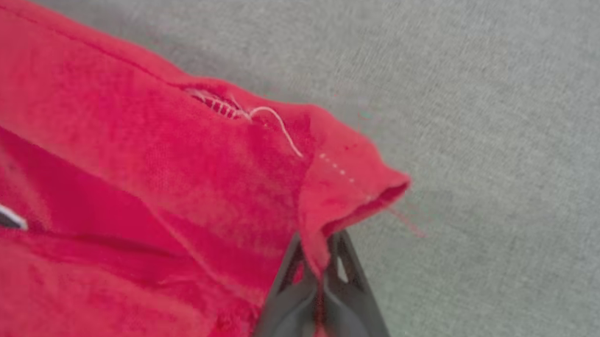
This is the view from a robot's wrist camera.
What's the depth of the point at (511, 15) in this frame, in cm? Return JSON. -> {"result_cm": 19.7}
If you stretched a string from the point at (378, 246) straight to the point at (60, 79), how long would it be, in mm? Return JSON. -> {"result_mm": 165}
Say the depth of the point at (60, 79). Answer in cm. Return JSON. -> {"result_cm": 16.9}
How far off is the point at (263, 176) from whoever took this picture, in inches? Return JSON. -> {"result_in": 6.3}
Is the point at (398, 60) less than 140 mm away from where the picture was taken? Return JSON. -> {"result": false}
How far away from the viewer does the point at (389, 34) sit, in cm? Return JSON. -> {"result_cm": 19.0}
